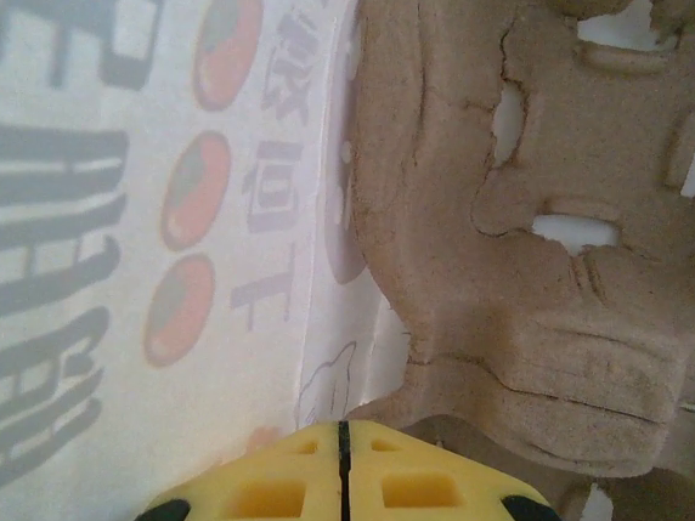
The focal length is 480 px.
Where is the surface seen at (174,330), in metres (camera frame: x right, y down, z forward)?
(-0.024, 0.010, 0.064)

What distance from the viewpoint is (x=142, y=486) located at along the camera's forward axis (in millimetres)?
64

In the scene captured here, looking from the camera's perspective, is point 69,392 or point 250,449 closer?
point 69,392

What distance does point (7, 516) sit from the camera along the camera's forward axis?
0.153 feet

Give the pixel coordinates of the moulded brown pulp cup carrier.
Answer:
(516, 253)

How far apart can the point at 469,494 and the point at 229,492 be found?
33 millimetres

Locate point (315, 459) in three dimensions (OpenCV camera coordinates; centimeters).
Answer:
(-0.5, 3.1, 7.3)

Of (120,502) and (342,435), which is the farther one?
(342,435)

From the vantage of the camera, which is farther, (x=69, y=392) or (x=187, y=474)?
(x=187, y=474)

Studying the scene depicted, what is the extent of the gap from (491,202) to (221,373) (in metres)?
0.089

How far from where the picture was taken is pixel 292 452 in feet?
0.252

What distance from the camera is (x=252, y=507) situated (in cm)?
6.9

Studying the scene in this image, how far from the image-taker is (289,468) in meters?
0.071

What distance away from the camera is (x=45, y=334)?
4.7 cm

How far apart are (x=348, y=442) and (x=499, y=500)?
27 mm

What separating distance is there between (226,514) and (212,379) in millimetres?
20

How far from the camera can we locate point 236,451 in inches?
3.31

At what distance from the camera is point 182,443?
0.070 metres
